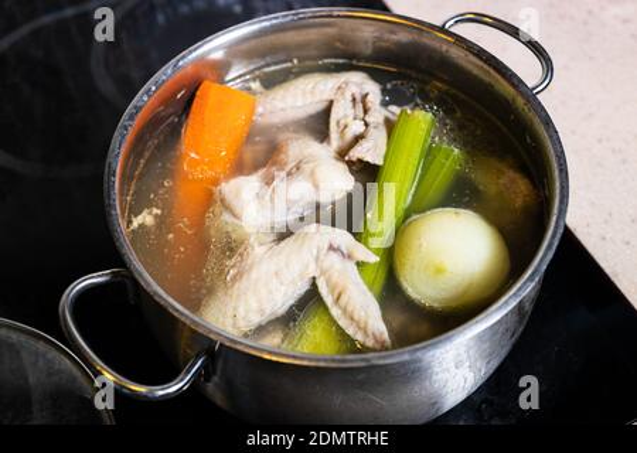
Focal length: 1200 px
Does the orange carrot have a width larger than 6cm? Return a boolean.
false
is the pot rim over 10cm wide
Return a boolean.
true
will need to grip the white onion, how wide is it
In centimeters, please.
approximately 6.1cm
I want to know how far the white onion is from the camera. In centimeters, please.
approximately 62.8cm
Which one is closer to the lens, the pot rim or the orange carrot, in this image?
the pot rim
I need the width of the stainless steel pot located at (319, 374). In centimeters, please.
approximately 23.4cm
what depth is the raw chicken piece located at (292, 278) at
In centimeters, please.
approximately 62.4cm
